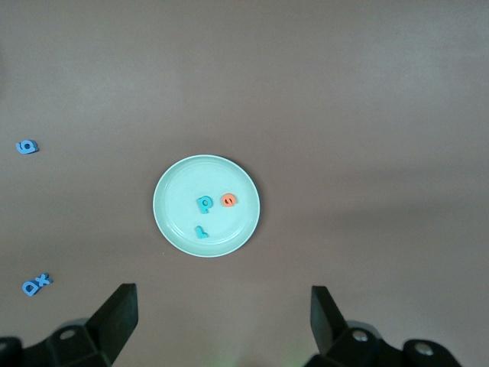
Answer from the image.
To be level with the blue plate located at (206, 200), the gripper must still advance 402 millimeters.
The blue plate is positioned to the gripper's left.
